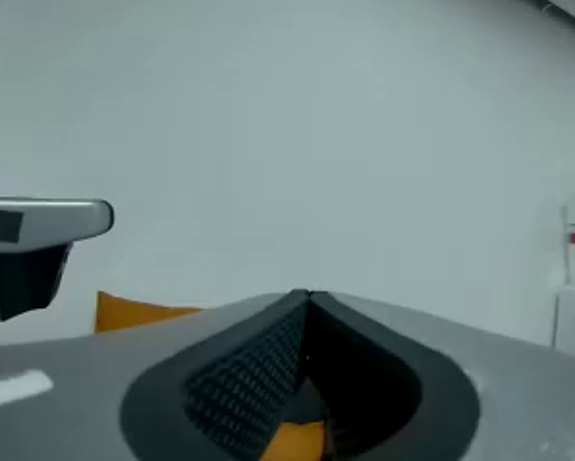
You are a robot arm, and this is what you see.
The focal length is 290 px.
The spot at (411, 130) to the spot at (512, 323), how far in cm? Answer: 98.5 centimetres
How far from the camera would you say the spot at (97, 280) is in cm? Answer: 91.2 centimetres
dist the spot at (95, 22) to the spot at (97, 280) in cm? Answer: 100.1 centimetres
Quick one: the spot at (95, 22) nearer the lens than the spot at (91, 232)? Return a boolean. Answer: False
Quick one: depth of the spot at (411, 130) in cm? Answer: 105.1 centimetres
Give me the direct distance from the spot at (91, 232) to the spot at (371, 240). Report lengths in cm. Answer: 95.5 centimetres
What distance separates the spot at (336, 157) from the camera in cm? Answer: 101.5 centimetres
From the viewpoint of this shot, is the spot at (371, 240) under 200 centimetres away? Return a boolean. Answer: True
